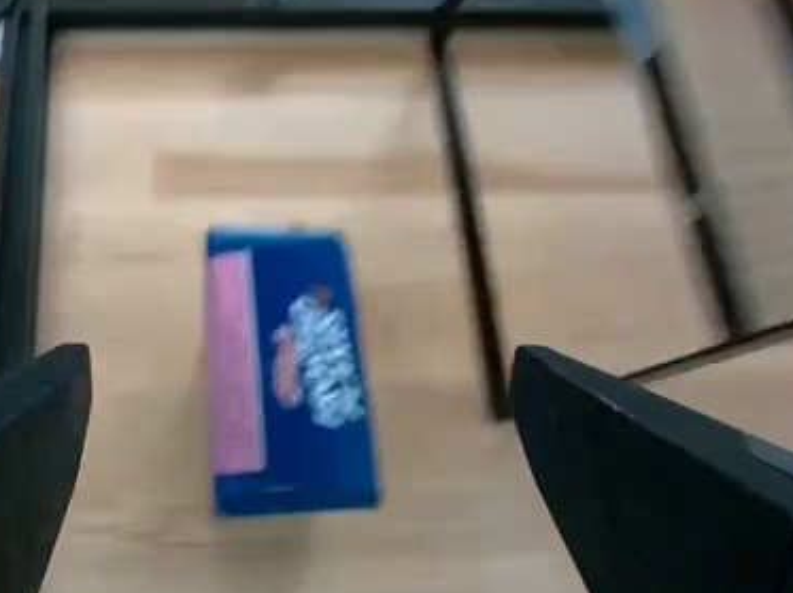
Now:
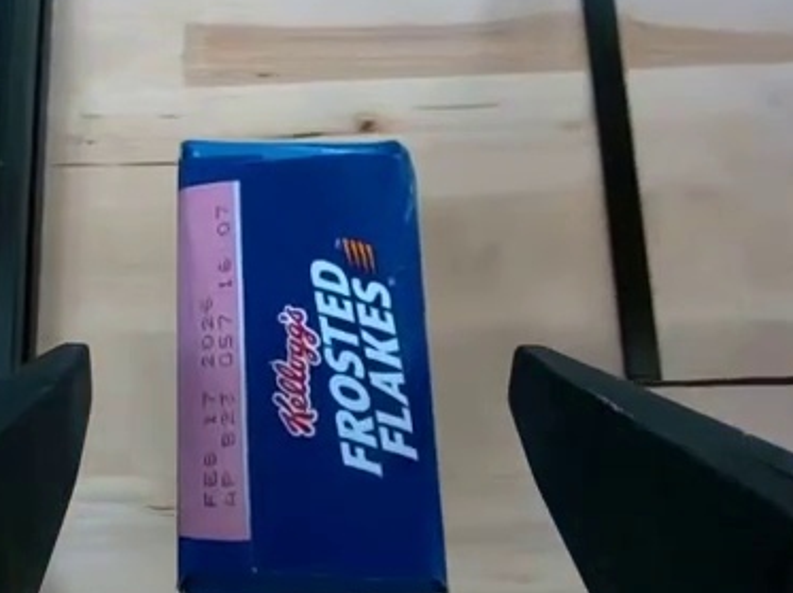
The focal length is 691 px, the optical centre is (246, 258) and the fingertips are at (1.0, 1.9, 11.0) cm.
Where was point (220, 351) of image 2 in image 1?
[238, 356]
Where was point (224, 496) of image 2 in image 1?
[244, 442]
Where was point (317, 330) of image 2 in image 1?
[300, 340]
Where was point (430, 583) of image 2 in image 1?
[370, 494]
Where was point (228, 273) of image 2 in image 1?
[245, 312]
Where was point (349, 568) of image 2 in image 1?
[324, 487]
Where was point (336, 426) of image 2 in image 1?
[310, 400]
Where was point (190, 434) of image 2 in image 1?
[218, 407]
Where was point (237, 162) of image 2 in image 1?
[244, 239]
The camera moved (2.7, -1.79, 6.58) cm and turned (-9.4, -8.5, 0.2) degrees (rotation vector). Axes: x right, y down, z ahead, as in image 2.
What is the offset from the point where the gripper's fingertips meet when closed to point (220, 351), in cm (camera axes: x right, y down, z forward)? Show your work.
In image 1: (238, 356)
Lens distortion: small
With the camera's turn undone = (238, 356) rotated by (9.4, 8.5, -0.2) degrees = (341, 242)
Parallax in x = 341 - 220 = 121 px
Pixels from centre = 341 - 246 = 95 px
Depth = (focal length · move right - pixels from centre · move ahead) / parallax = (691 · 2.7 - 95 · 6.58) / 121 = (1865.7 - 625.1) / 121 = 1240.6 / 121 = 10.3 cm
Right of the camera = (x - centre x) · depth / focal length = (220 - 246) · 10.3 / 691 = -0.4 cm
Down from the camera = (y - centre y) · depth / focal length = (351 - 258) · 10.3 / 691 = 1.4 cm
Offset = (right, down, depth) - fingertips = (-0.4, 1.4, 10.3) - (1.0, 1.9, 11.0) = (-1.4, -0.5, -0.7) cm
Would the fingertips close on that exact spot? yes
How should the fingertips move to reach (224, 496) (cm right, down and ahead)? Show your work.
In image 1: (244, 442)
Lens distortion: small
With the camera's turn undone = (244, 442) rotated by (9.4, 8.5, -0.2) degrees = (346, 326)
Parallax in y = 326 - 496 = -170 px
Pixels from centre = 326 - 258 = 68 px
Depth = (focal length · move down - pixels from centre · move ahead) / parallax = (691 · (-1.79) - 68 · 6.58) / (-170) = (-1236.89 - 447.44) / (-170) = -1684.33 / (-170) = 9.9 cm
Right of the camera = (x - centre x) · depth / focal length = (224 - 246) · 9.9 / 691 = -0.3 cm
Down from the camera = (y - centre y) · depth / focal length = (496 - 258) · 9.9 / 691 = 3.4 cm
Offset = (right, down, depth) - fingertips = (-0.3, 3.4, 9.9) - (1.0, 1.9, 11.0) = (-1.3, 1.5, -1.1) cm
Would the fingertips close on that exact spot? maybe
